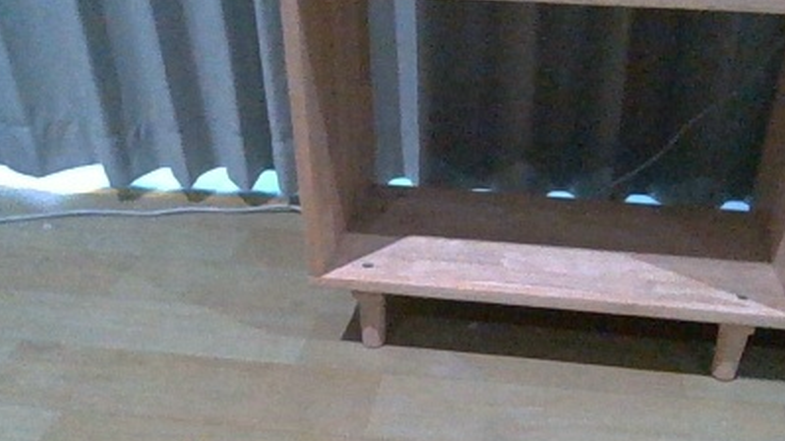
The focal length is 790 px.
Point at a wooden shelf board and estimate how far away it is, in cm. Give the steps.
Location: (423, 243)
Endpoints: (344, 237), (774, 271)
Size in pixels = sqrt((774 - 344)**2 + (271 - 237)**2) = 431 px
True size ~ 55.6 cm
Depth = focal length * true size / size in pixels = 790 * 55.6 / 431 = 101.9 cm
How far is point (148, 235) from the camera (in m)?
1.262
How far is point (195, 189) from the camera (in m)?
1.337
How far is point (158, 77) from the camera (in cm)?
117.1
